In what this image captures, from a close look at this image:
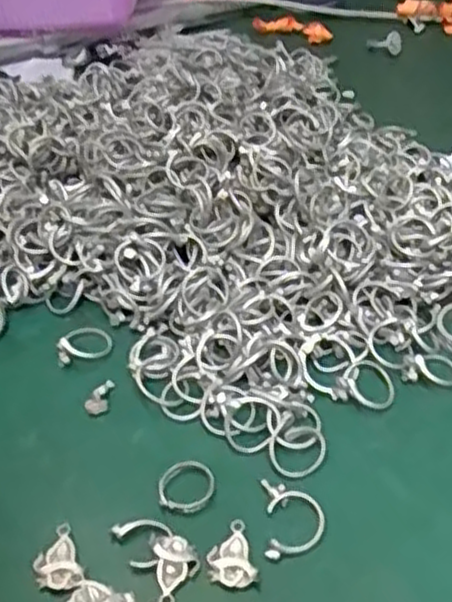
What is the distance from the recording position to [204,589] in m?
0.261

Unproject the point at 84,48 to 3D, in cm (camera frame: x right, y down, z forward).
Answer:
(-10.0, -17.8, 54.4)

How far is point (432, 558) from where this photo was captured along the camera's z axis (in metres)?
0.261

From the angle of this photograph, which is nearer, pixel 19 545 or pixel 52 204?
pixel 19 545

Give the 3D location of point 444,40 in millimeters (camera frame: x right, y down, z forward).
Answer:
(163, -195, 564)

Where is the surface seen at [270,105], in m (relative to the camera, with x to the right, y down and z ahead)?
(0.026, -0.114, 0.446)

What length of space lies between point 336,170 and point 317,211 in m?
0.034

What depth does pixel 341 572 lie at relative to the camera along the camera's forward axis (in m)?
0.261

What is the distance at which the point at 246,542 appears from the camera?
270 millimetres

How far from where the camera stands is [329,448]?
0.975ft

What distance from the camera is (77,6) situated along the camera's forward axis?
0.720m

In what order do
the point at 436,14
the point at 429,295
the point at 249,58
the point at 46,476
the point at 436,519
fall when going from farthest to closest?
the point at 436,14 > the point at 249,58 > the point at 429,295 > the point at 46,476 > the point at 436,519

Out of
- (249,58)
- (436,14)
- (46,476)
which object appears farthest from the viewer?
(436,14)

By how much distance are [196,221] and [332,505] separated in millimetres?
152

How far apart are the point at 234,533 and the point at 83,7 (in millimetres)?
597

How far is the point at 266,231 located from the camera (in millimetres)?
360

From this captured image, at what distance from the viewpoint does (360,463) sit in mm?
292

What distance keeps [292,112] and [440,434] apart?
8.79 inches

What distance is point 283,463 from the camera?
0.292 meters

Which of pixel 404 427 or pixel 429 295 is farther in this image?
pixel 429 295

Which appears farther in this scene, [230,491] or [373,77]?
[373,77]

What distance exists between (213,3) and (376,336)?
362 millimetres

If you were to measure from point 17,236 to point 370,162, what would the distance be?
0.601 ft
